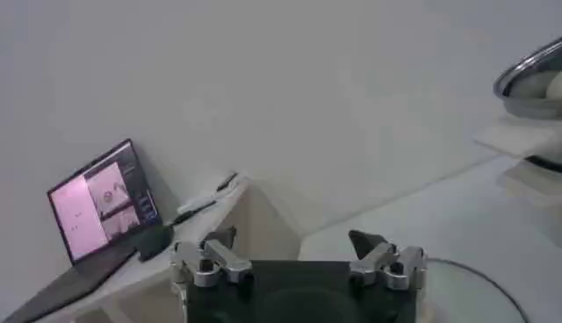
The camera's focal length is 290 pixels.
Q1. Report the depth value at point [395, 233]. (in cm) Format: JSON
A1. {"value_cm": 57.1}

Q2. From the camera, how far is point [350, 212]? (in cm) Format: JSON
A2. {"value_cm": 72.5}

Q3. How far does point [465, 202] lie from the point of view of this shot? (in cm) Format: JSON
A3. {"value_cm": 53.7}

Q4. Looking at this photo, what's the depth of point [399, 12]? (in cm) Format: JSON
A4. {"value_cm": 56.5}

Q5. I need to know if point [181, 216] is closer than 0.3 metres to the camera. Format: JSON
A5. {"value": false}

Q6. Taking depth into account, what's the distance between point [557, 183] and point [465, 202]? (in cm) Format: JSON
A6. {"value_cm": 28.2}

